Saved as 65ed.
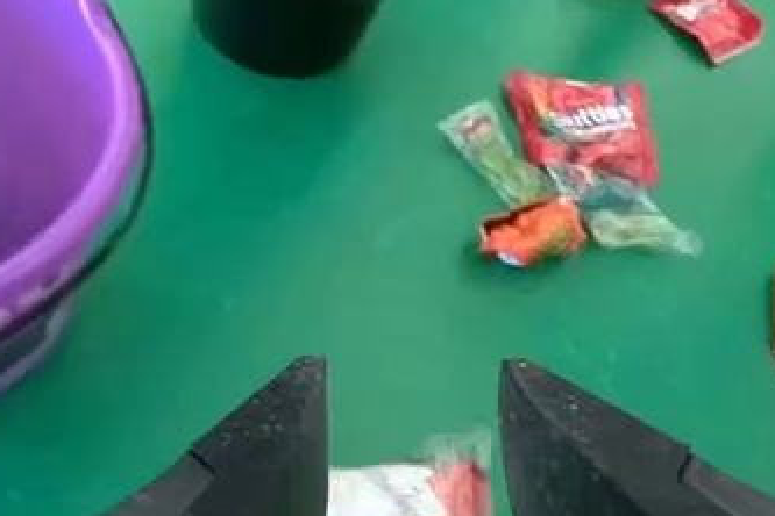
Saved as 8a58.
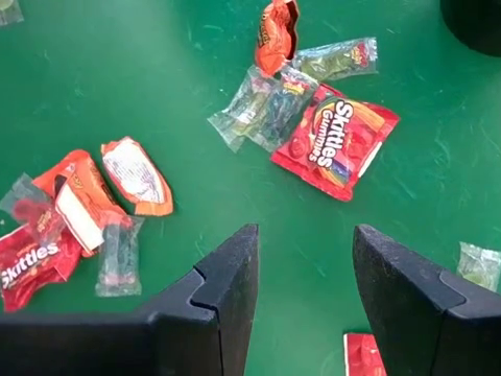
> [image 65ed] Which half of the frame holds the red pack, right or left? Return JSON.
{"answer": "right"}
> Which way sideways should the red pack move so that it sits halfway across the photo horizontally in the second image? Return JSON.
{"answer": "left"}
